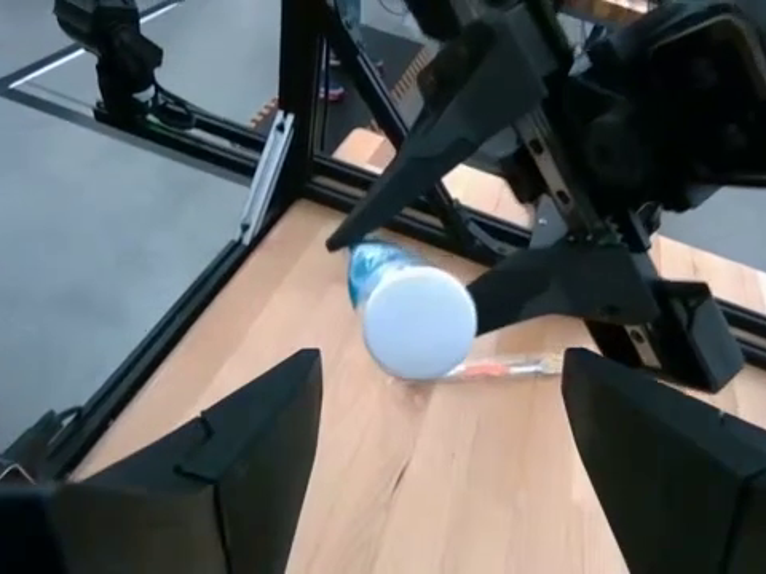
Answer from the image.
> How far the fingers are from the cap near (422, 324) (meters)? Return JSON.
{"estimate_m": 0.016}
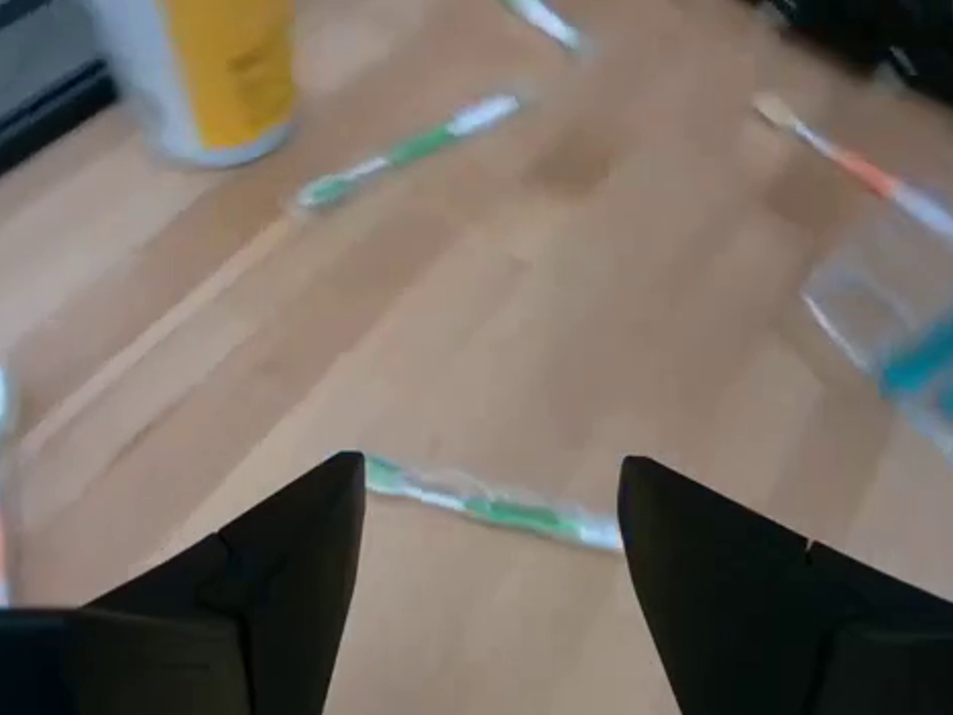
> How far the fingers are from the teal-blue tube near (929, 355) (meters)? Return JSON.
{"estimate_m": 0.400}
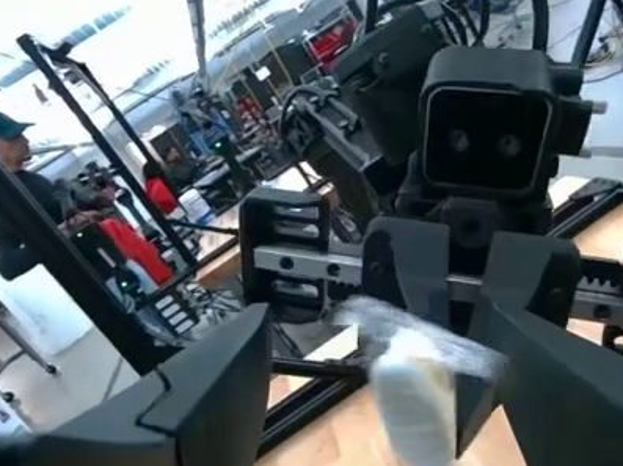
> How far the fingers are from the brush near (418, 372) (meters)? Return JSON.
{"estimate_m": 0.012}
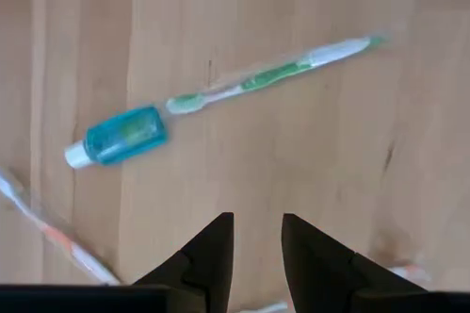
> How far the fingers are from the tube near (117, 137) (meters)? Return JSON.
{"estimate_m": 0.193}
